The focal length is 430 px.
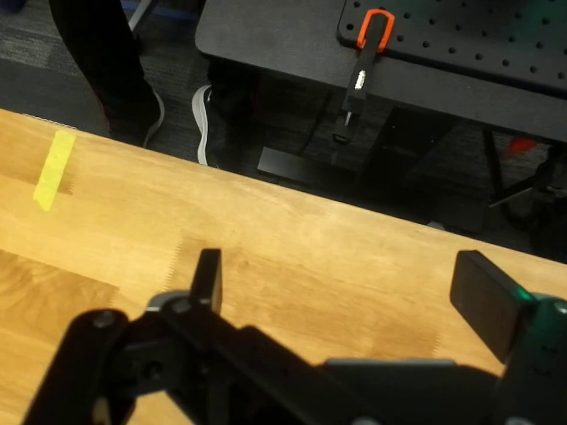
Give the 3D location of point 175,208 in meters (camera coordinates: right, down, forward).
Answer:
(-0.114, -0.004, 0.451)

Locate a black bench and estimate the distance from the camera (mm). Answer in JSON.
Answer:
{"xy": [277, 44], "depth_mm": 466}

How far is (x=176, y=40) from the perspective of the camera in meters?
1.329

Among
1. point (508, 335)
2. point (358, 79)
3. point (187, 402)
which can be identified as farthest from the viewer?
point (358, 79)

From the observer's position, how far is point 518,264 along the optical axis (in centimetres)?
42.9

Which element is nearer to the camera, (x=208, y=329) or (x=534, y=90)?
(x=208, y=329)

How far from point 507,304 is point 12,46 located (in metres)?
1.690

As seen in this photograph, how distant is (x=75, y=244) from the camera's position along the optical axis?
1.490 feet

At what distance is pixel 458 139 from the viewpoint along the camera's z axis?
4.168 ft

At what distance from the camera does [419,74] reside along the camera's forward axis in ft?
1.489

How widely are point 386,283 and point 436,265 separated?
51mm

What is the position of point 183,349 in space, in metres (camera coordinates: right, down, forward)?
(-0.024, 0.033, 0.104)

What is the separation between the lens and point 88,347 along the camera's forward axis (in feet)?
0.310

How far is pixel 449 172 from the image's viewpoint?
1257mm

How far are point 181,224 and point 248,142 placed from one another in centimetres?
86.0

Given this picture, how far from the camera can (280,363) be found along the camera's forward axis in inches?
3.41

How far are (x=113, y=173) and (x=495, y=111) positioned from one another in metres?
0.400

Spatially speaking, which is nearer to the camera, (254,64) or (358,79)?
(358,79)
